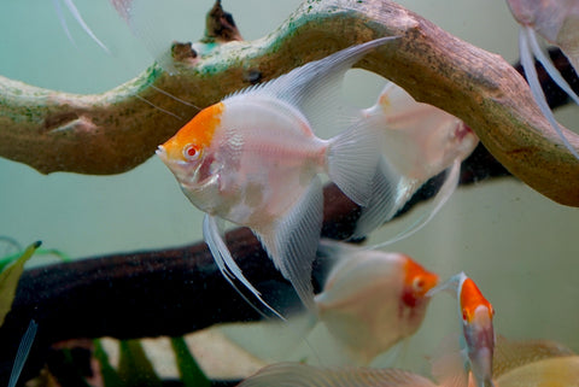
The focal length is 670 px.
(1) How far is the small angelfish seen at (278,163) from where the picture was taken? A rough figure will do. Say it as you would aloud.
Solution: eleven inches
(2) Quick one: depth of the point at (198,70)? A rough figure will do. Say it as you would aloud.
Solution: sixteen inches
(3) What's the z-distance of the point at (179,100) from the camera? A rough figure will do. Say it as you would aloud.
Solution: sixteen inches
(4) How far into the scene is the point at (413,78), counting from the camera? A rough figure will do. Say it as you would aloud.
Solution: fourteen inches
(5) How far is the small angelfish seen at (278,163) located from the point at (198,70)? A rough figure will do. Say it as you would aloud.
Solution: five inches
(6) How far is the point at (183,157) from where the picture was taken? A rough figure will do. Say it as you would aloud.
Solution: eleven inches
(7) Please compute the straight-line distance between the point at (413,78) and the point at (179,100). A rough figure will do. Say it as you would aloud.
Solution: five inches
